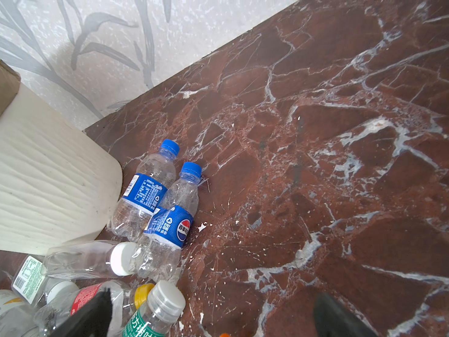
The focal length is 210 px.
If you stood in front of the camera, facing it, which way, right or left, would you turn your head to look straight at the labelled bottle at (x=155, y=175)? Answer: right
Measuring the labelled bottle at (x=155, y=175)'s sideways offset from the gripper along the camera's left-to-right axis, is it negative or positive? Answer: negative
